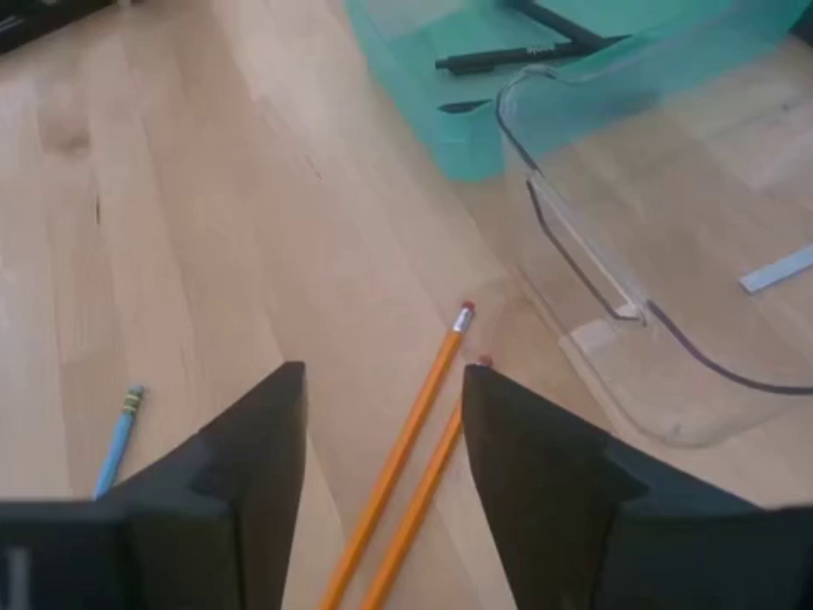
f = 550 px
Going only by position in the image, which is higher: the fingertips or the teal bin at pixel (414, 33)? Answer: In the image, the teal bin at pixel (414, 33) appears higher than the fingertips.
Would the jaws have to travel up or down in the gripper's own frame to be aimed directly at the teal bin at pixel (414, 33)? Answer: For pointing at the teal bin at pixel (414, 33), the required vertical shift in the gripper's frame is up.
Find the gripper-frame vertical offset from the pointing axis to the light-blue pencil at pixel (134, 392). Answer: The up/down offset of the light-blue pencil at pixel (134, 392) from the tool axis, in the gripper frame, is 10.8cm down.
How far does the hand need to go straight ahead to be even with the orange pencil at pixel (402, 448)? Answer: About 13.8cm along the axis.
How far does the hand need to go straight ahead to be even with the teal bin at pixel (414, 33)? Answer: About 38.9cm along the axis.
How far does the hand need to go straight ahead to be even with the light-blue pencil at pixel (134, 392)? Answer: About 19.3cm along the axis.
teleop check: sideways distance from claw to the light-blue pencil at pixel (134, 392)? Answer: 13.3cm left to line up with the light-blue pencil at pixel (134, 392).
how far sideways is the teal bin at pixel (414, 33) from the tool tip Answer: That's 4.9cm right.
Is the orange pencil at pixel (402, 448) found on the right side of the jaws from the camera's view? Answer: yes
